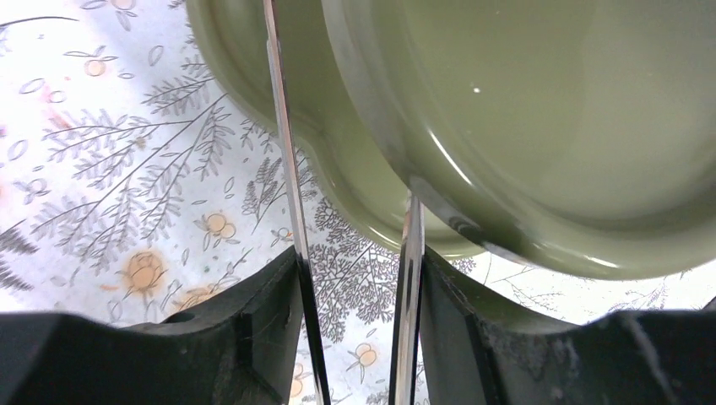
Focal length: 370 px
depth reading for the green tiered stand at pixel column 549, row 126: 7.5 cm
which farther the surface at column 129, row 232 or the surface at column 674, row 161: The surface at column 129, row 232
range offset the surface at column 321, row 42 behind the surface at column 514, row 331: 14.2 cm
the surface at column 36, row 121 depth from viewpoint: 17.7 cm
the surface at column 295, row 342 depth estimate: 12.3 cm
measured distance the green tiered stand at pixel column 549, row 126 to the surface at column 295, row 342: 10.0 cm
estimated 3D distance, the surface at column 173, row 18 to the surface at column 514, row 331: 21.5 cm
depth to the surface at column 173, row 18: 18.9 cm
